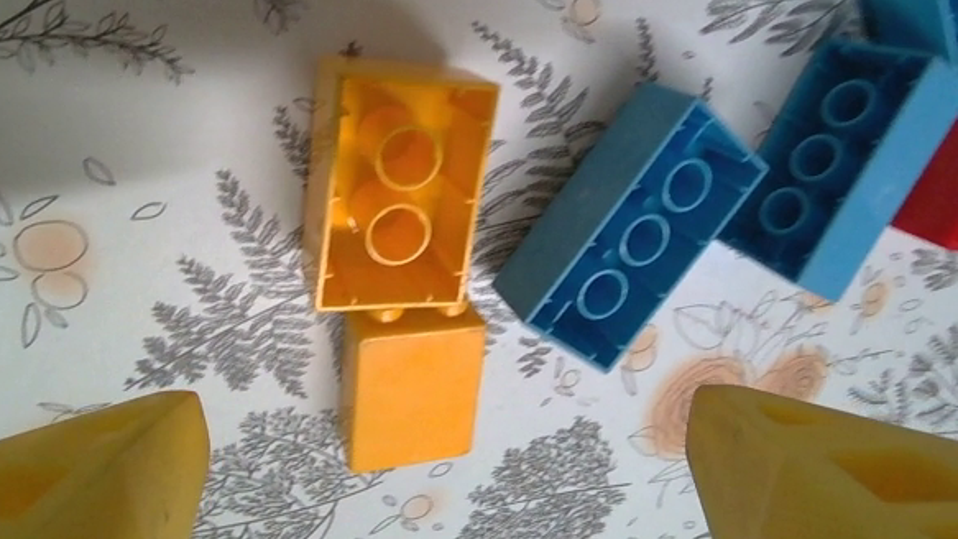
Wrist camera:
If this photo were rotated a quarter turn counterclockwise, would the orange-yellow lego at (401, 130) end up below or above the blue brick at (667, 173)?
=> below
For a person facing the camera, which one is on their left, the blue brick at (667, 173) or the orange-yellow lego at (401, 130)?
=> the blue brick
